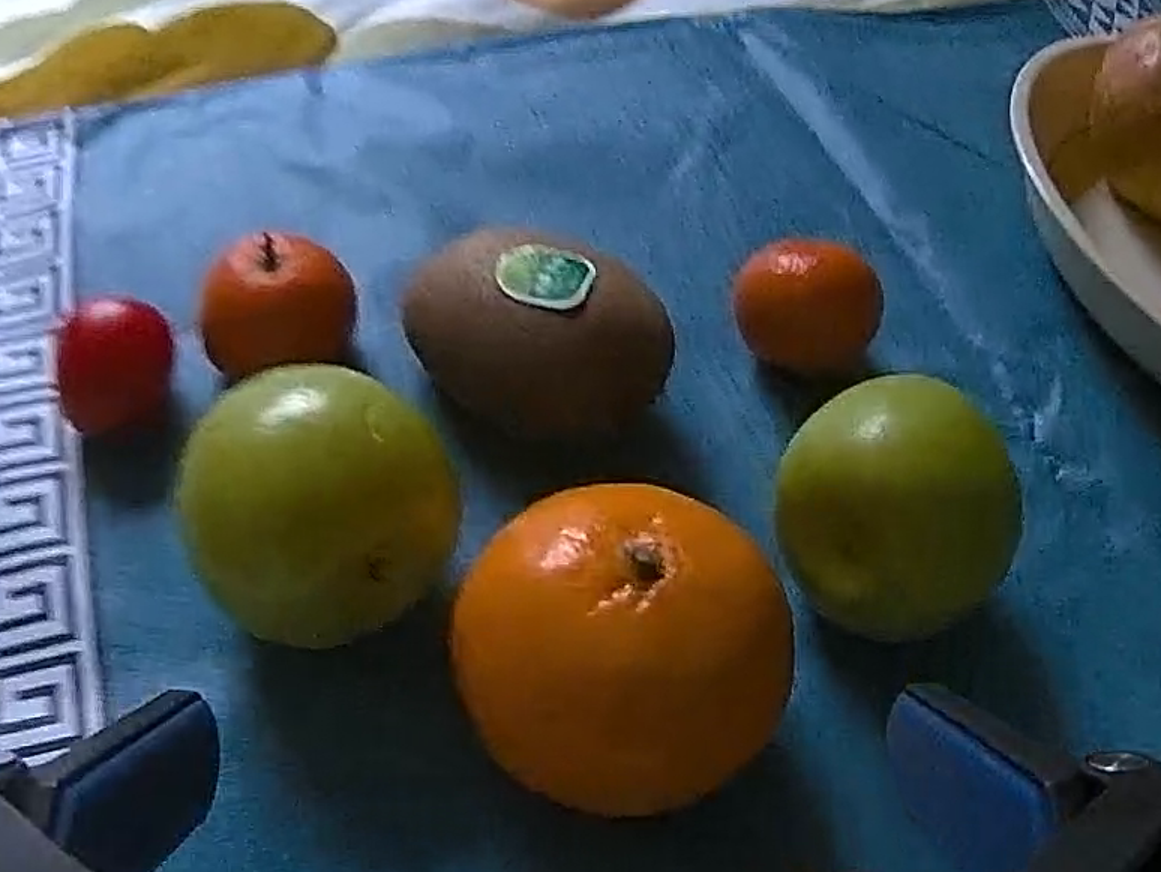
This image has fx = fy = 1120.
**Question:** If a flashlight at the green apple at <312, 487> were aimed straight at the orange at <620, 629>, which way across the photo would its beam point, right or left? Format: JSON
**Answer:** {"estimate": "right"}

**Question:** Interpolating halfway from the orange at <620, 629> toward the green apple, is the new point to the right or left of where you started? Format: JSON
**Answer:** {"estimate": "left"}

